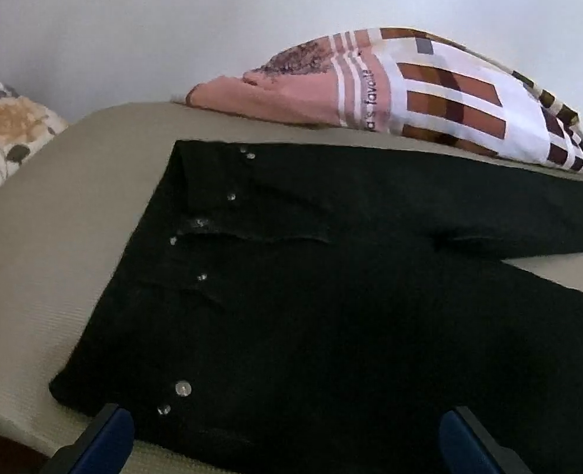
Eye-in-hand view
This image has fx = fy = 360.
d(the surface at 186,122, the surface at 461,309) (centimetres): 49
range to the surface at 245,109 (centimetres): 56
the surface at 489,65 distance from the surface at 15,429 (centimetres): 83
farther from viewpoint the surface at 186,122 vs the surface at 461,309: surface at 186,122
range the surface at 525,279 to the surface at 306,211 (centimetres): 22
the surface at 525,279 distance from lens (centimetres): 29
